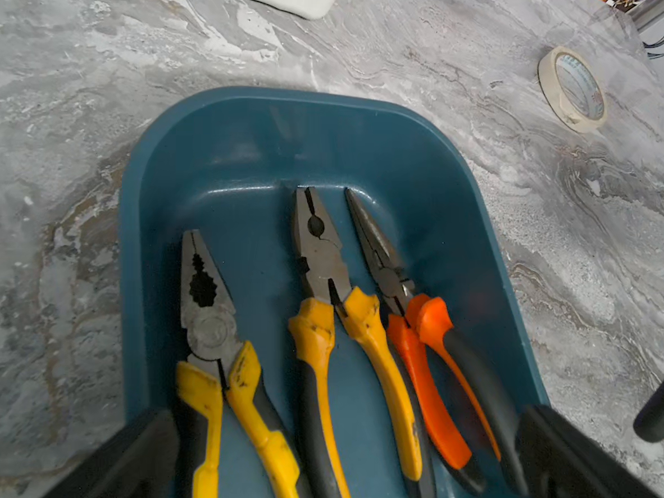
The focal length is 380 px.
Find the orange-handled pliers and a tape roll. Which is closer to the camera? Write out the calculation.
Orange-handled pliers: at (421, 323), depth ~ 18.9 cm
Tape roll: at (571, 91), depth ~ 43.0 cm
Compare the depths: 18.9 < 43.0
Answer: orange-handled pliers
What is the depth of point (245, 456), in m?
0.164
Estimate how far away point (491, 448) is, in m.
0.179
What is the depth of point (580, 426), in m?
0.264
